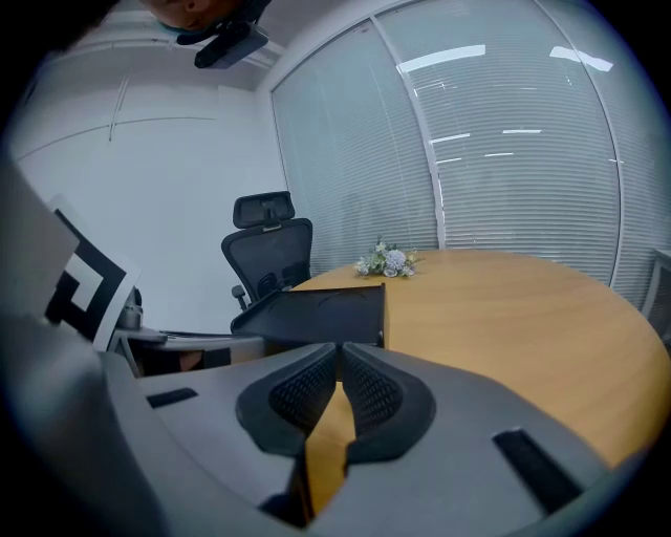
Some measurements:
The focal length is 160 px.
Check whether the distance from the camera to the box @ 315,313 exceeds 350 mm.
nope
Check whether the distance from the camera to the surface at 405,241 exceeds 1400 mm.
nope
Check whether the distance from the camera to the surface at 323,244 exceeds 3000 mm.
nope
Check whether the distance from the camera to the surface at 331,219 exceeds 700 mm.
yep
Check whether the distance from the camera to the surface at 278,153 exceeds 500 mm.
yep
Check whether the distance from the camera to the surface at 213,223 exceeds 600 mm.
yep
